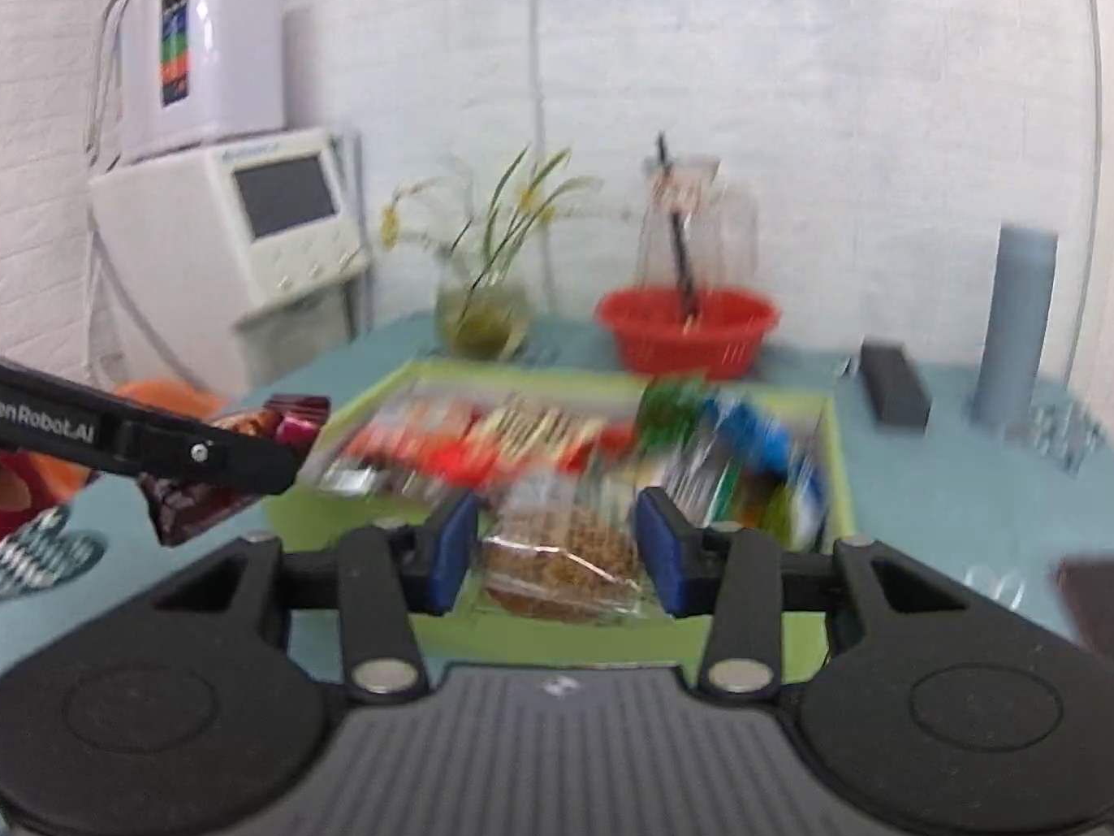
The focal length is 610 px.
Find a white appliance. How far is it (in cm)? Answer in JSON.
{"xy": [232, 246], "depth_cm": 64.7}
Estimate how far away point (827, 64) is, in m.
0.554
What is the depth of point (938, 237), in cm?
56.6
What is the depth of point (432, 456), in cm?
29.6
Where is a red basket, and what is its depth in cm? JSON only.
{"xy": [724, 353], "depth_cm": 54.7}
